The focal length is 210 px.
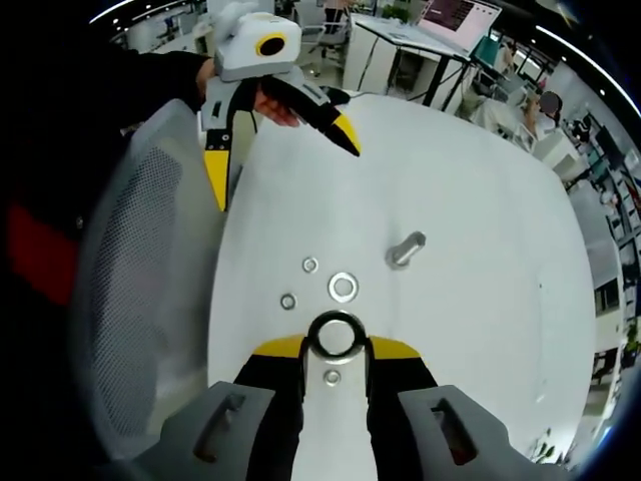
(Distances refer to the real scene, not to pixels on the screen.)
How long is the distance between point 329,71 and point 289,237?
8.847ft

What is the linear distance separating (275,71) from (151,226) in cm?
20.8

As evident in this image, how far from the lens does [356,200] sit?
297mm

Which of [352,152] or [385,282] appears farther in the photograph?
[385,282]

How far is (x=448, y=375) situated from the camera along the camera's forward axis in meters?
0.211

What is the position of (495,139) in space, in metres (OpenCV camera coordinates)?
(0.512, -0.324, 0.440)

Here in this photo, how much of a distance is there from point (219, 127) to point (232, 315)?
202mm

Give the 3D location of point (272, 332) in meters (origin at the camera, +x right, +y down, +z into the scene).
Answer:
(-0.063, 0.099, 0.223)

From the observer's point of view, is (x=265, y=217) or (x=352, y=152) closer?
(x=352, y=152)

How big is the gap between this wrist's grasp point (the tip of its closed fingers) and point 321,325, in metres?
0.015

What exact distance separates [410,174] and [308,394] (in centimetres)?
35.4

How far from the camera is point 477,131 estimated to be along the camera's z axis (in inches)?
17.07

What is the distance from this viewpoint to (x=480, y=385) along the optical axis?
203 mm

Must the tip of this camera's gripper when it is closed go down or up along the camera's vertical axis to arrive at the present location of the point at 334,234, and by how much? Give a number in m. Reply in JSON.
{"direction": "up", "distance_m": 0.075}

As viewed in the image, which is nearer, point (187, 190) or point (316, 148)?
point (187, 190)

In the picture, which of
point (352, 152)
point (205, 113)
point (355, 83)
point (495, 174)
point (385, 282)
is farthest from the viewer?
point (355, 83)

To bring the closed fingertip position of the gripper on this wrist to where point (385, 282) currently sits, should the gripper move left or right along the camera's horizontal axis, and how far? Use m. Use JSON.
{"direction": "right", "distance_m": 0.066}

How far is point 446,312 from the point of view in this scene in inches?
9.63

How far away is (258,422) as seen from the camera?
42mm

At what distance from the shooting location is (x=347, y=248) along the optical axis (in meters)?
0.269

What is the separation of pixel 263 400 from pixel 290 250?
21.6 cm

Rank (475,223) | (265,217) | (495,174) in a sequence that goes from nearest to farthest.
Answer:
(265,217), (475,223), (495,174)

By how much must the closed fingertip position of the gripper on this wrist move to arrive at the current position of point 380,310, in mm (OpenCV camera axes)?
(58, 16, 116)

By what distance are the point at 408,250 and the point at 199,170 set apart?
0.282m

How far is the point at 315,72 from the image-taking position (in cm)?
189.6

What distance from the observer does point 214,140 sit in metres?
0.139

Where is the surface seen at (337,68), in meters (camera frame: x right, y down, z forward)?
(0.110, -2.239, 2.004)
